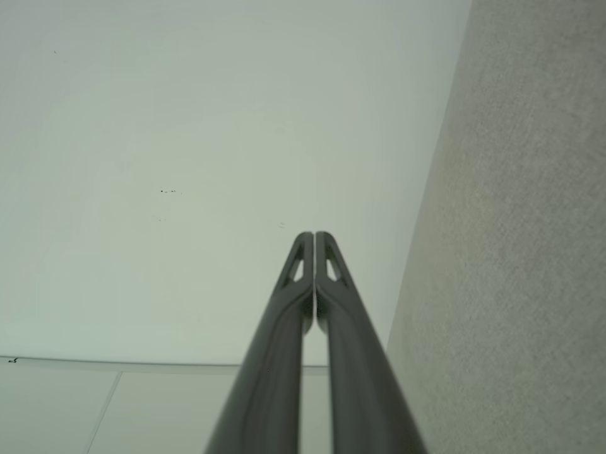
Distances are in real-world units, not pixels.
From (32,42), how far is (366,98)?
0.600 metres

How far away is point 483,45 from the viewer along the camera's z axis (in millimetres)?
252

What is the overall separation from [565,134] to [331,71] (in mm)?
439

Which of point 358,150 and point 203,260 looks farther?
point 203,260

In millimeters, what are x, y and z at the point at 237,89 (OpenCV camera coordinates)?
(-120, -251, 557)

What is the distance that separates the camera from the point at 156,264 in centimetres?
71.6

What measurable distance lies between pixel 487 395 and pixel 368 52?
509 mm

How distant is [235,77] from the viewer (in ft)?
1.792

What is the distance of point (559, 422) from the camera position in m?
0.168

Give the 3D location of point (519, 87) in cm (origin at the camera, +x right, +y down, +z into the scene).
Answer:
(15.0, -9.7, 20.4)

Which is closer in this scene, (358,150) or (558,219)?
(558,219)

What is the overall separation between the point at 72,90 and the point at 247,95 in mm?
324

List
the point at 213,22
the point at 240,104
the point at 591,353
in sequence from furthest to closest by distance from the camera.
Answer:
the point at 240,104 → the point at 213,22 → the point at 591,353

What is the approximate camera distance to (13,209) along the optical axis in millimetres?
658

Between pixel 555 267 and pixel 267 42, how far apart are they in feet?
1.703

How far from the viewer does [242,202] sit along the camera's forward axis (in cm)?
65.2

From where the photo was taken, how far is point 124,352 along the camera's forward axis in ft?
2.796

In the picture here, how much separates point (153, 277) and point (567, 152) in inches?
30.57

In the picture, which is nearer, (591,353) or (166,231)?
(591,353)

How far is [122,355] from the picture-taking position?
85.2cm

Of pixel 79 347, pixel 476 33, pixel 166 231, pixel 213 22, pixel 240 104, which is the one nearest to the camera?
pixel 476 33

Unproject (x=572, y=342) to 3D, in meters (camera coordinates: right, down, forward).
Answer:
(0.148, 0.063, 0.160)

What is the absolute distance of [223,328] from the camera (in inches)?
31.53
